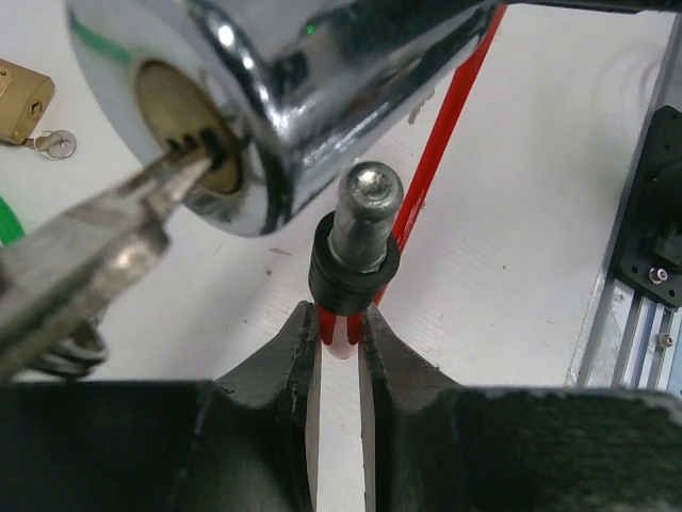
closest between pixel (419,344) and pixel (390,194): Pixel (390,194).
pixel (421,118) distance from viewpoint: 0.340 m.
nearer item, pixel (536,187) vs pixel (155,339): Pixel (155,339).
